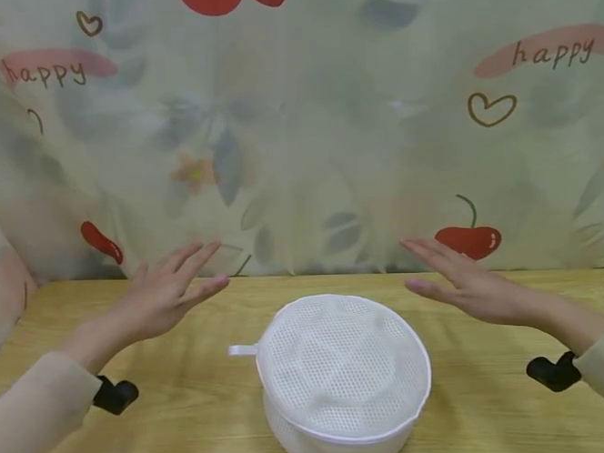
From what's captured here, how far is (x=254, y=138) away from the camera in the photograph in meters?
0.628

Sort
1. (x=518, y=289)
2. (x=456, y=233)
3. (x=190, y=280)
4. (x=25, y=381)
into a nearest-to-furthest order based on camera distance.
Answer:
(x=25, y=381)
(x=518, y=289)
(x=190, y=280)
(x=456, y=233)

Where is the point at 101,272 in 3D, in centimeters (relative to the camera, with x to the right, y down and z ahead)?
(-36.4, 9.3, 79.7)

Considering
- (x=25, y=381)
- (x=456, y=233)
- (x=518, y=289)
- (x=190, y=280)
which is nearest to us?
(x=25, y=381)

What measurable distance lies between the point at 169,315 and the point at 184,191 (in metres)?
0.258

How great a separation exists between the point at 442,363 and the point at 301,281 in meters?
0.258

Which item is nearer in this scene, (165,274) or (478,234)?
(165,274)

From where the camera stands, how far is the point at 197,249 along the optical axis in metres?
0.556

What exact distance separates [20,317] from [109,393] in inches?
15.13

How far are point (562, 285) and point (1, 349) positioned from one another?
886 mm

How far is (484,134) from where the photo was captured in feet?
2.012

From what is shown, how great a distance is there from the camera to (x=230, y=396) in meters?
0.580

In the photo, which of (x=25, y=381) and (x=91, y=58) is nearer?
(x=25, y=381)

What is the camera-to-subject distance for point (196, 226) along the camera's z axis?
2.307 feet

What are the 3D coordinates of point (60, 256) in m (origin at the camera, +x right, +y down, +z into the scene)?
(-0.417, 0.058, 0.754)

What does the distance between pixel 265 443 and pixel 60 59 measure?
567 millimetres

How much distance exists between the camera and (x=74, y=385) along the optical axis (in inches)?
14.67

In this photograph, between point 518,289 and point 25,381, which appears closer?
point 25,381

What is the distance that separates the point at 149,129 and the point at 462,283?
17.49 inches

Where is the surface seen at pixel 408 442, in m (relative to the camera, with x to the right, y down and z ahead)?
(0.125, 0.282, 0.534)

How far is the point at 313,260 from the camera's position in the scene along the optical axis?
0.763 metres

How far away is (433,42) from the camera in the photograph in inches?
21.16

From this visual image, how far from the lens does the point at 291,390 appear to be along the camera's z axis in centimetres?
43.9
